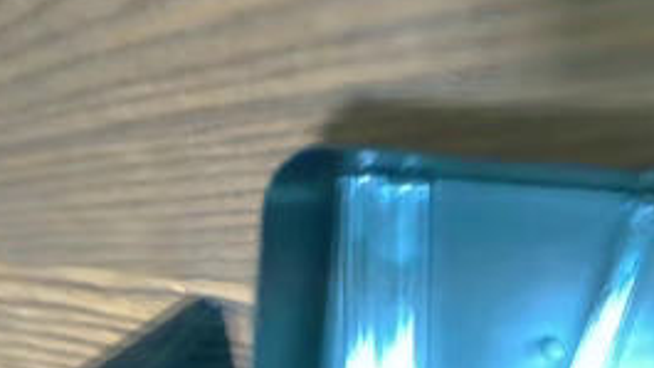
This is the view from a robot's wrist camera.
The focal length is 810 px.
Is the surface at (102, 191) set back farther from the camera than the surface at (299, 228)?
yes
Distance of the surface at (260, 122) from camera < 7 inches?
no
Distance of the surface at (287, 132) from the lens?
From the viewpoint of this photo, the surface at (287, 132) is 13.0 inches away.
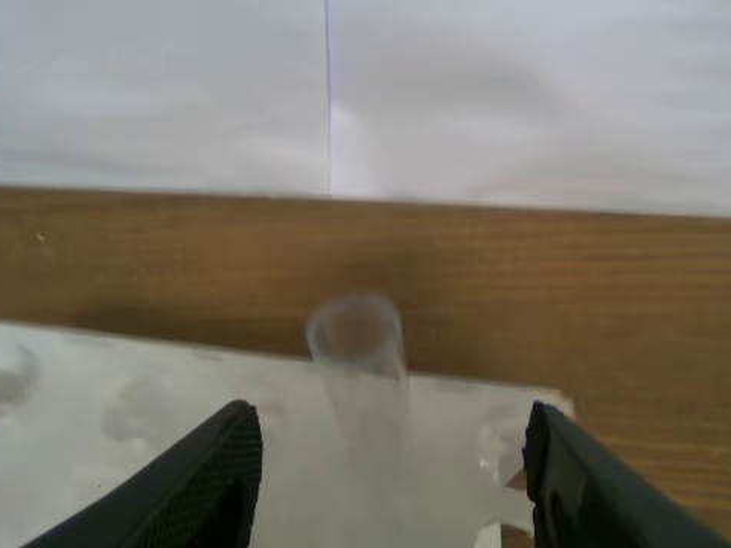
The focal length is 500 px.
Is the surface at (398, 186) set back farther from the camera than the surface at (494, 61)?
yes
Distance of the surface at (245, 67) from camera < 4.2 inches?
no
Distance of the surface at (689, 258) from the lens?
From the viewpoint of this photo, the surface at (689, 258) is 10.8 inches away.
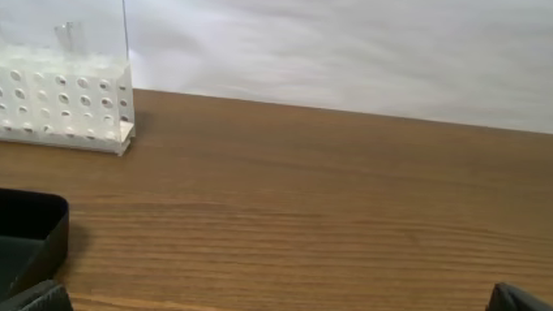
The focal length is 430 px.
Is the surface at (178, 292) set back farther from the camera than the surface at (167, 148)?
no
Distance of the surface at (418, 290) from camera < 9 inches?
no
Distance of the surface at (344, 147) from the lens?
From the viewpoint of this photo, the surface at (344, 147) is 21.4 inches away.
